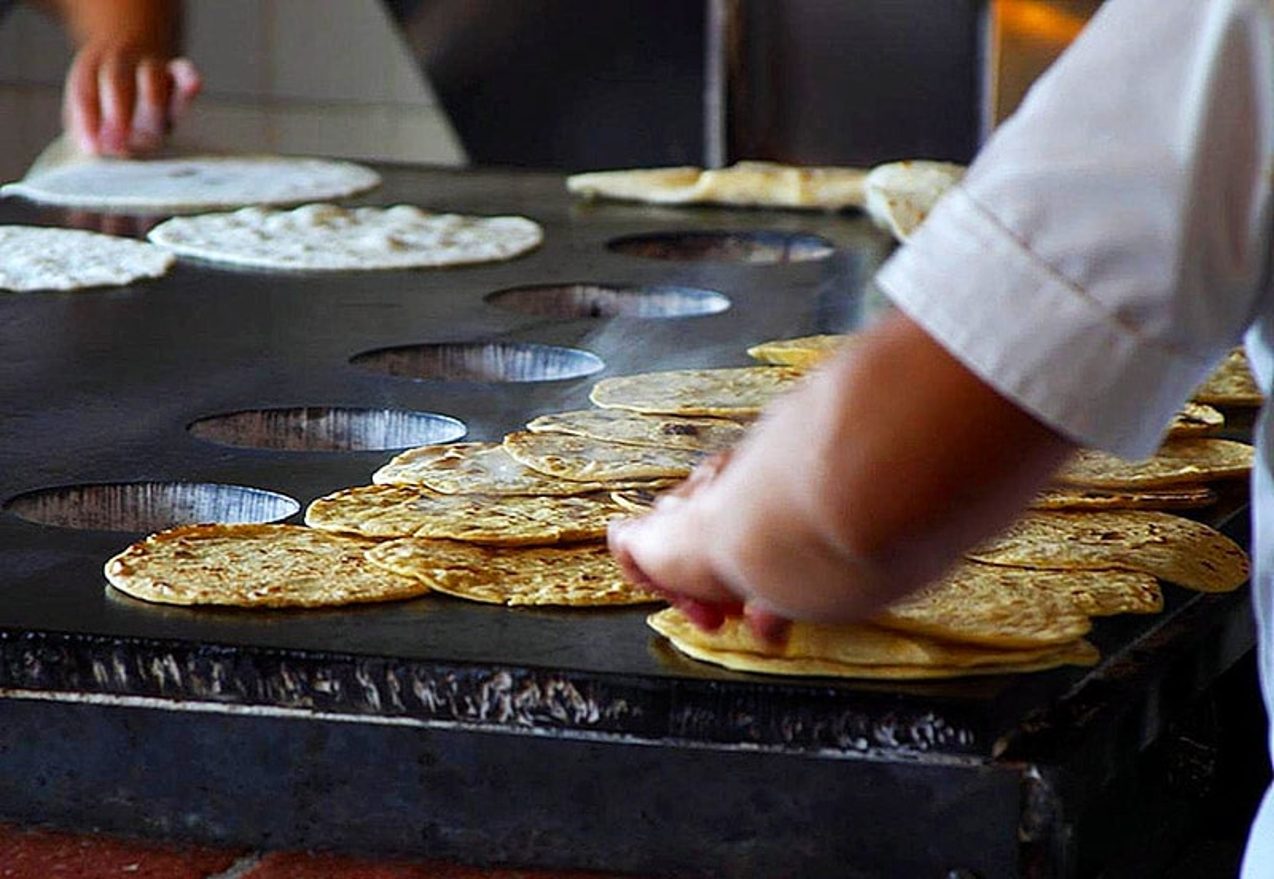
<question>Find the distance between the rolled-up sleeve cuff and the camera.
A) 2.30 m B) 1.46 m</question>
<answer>B</answer>
